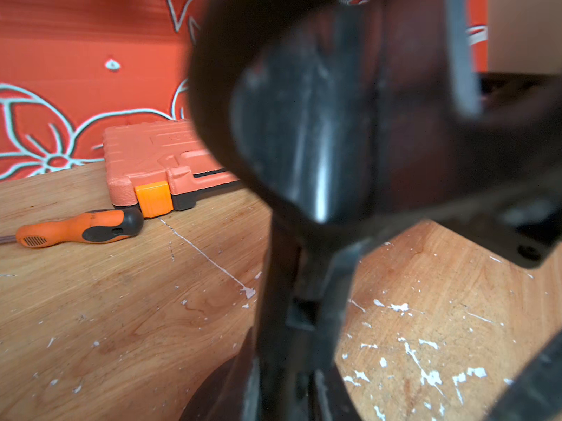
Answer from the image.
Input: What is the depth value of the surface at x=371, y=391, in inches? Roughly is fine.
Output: 7 in
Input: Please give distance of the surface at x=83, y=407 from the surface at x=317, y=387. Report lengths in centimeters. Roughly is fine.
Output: 18 cm
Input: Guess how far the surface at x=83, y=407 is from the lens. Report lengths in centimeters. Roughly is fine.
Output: 16 cm
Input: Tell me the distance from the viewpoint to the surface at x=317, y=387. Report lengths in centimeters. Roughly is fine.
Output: 6 cm
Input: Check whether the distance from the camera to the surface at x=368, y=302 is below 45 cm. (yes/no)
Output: yes
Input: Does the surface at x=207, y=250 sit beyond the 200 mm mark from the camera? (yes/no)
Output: yes
